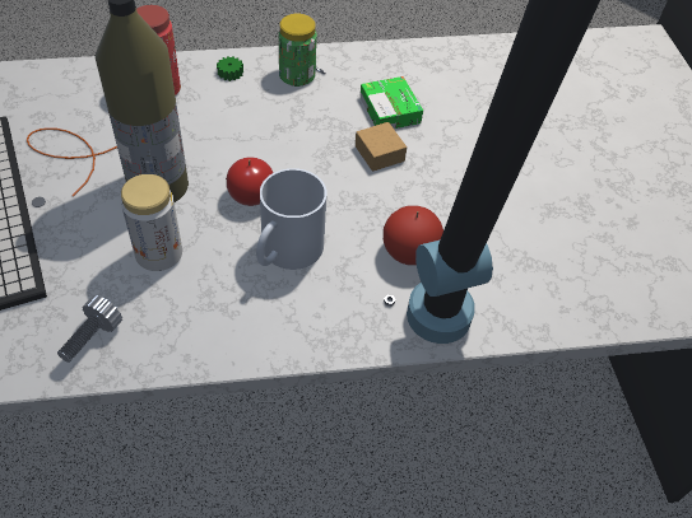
Q1. Estimate the true distance between the jar at x=297, y=50 and the bottle at x=140, y=96. No need to be exact.
A1. I'd say 0.35 meters.

Q2. Please report the distance between the lens and the spot at pixel x=353, y=443. No need to be exact.
A2. About 1.54 meters from the camera.

Q3. How far does the spot at pixel x=80, y=336 sit from the mug at x=292, y=233? No need to be exact.
A3. Estimated: 0.29 meters.

Q4. What distance separates the spot at pixel x=367, y=406 from the spot at pixel x=301, y=396? No need to be exact.
A4. I get 0.14 meters.

Q5. The jar at x=297, y=50 or the bottle at x=140, y=96: which one is nearer the camera?
A5. Should be the bottle.

Q6. How far does the mug at x=292, y=233 lie from the point of view of this shot? No need to be exact.
A6. Close to 0.95 meters.

